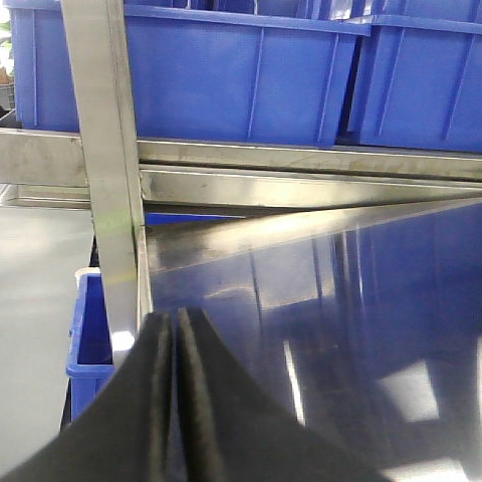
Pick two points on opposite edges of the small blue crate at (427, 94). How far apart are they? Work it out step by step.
Real size ≈ 17.2 cm
Edges: (424, 147), (432, 20)
Size in the image = sqrt((432 - 424)^2 + (147 - 20)^2) = 127 px
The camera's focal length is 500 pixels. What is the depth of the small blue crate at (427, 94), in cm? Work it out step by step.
Distance = focal length * real size / size in the image = 500 * 17.2 / 127 = 67.7 cm
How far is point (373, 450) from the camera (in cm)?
28.0
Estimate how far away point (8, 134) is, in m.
0.613
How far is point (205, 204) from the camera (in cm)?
63.3
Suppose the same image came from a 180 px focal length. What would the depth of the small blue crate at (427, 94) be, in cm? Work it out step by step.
Distance = focal length * real size / size in the image = 180 * 17.2 / 127 = 24.4 cm
